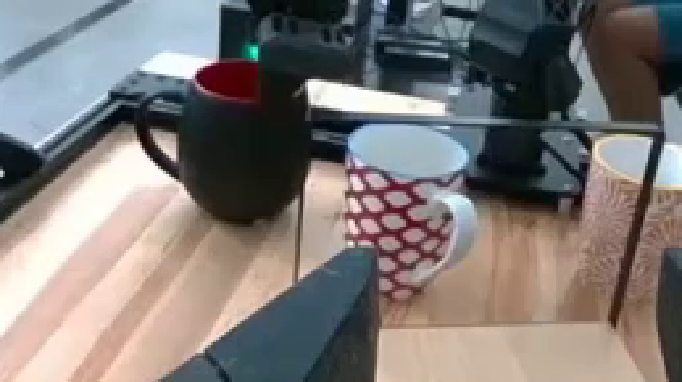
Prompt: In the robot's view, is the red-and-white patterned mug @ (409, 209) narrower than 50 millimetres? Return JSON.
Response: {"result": false}

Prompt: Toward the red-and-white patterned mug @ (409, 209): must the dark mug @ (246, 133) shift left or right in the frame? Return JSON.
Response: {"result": "right"}

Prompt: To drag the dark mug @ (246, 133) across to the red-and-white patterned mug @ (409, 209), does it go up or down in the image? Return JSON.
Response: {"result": "down"}

